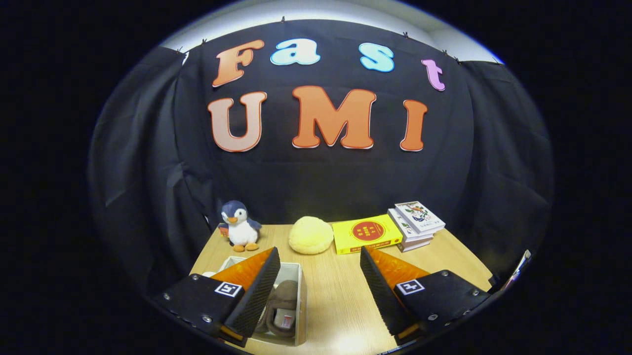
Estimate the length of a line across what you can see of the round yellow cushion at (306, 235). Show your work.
Real size ≈ 15.7 cm
Edges: (289, 235), (333, 235)
Apparent size = 333 - 289 = 44 px
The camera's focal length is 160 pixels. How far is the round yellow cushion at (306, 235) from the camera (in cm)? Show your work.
Depth = focal length × real size / apparent size = 160 × 15.7 / 44 = 57.1 cm
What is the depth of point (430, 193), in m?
0.86
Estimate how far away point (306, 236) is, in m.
0.53
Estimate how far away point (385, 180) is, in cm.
80.4
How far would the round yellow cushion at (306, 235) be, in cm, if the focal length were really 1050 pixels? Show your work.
Depth = focal length × real size / apparent size = 1050 × 15.7 / 44 = 374.7 cm
